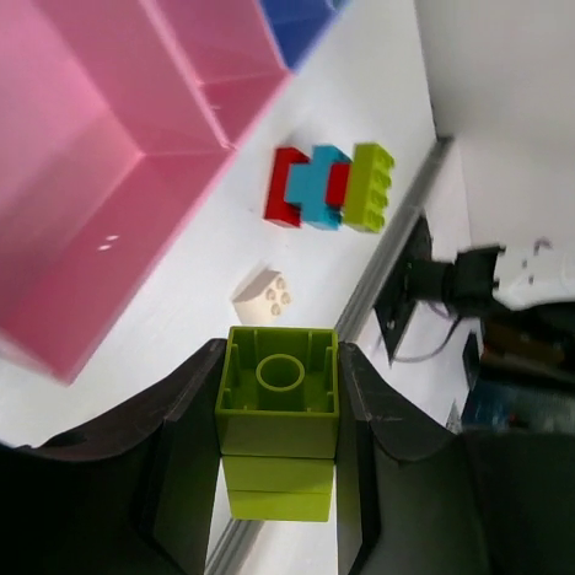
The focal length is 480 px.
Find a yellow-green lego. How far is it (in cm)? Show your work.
Position in the image: (369, 178)
Endpoints: (361, 229), (376, 143)
Apparent size = √((376 - 361)² + (229 - 143)²) = 87 px
Actual size ≈ 6.6 cm
Distance from the camera = focal length · actual size / apparent size = 480 · 6.6 / 87 = 36.4 cm
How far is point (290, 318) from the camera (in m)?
0.468
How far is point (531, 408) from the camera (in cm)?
421.0
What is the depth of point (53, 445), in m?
0.069
